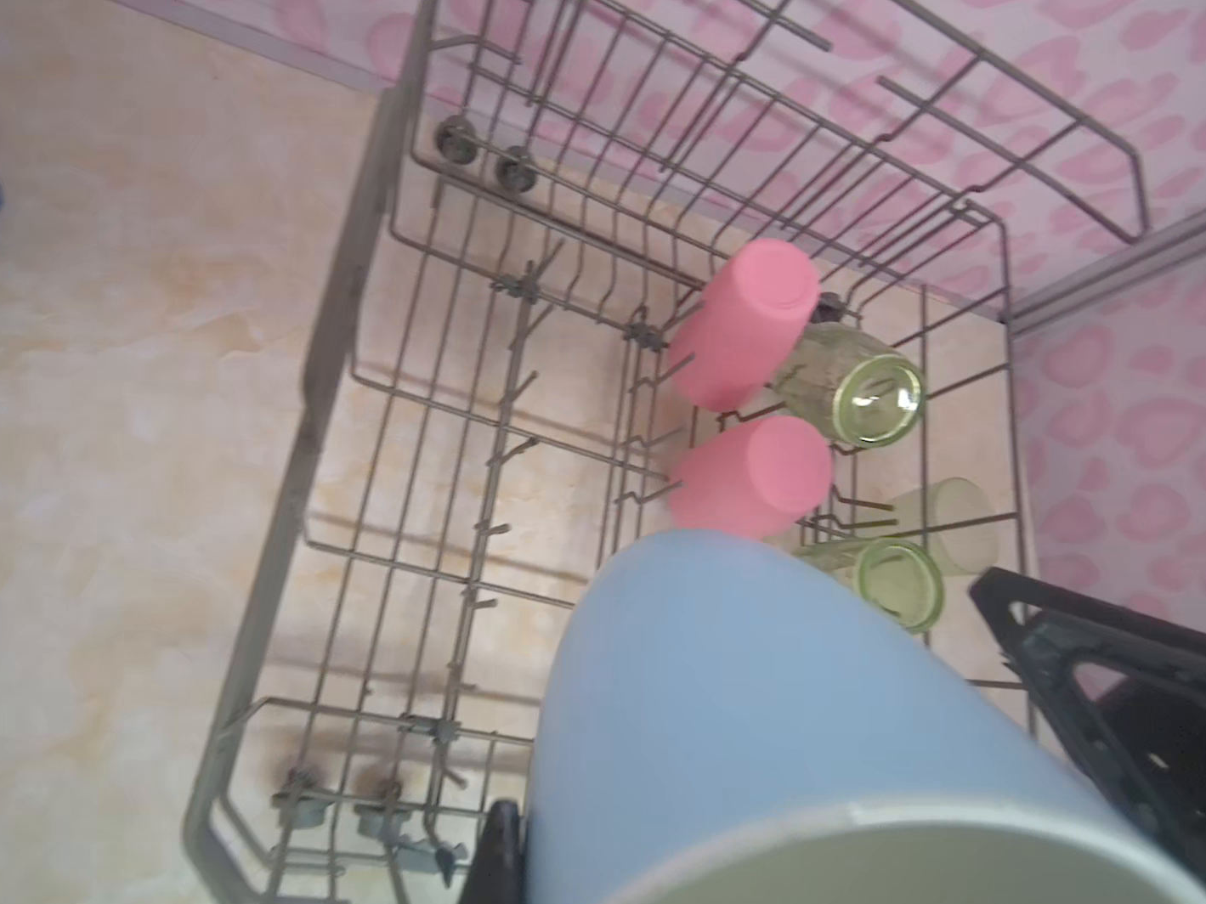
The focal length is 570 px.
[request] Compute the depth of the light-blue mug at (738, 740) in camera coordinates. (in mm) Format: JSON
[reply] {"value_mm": 71}
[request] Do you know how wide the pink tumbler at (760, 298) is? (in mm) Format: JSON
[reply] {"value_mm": 67}
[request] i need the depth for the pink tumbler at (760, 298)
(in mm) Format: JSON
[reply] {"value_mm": 359}
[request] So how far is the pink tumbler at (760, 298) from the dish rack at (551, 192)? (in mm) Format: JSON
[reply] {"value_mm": 226}
